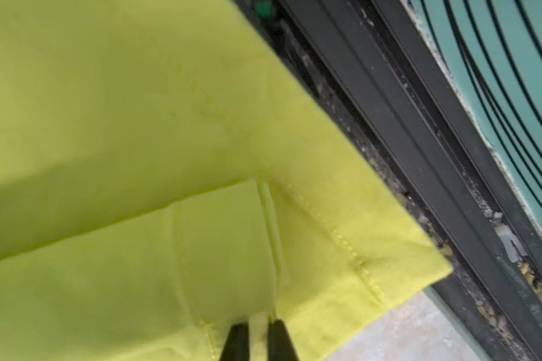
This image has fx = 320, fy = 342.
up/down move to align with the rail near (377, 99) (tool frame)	5.3 centimeters up
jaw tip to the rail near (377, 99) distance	9.0 centimeters
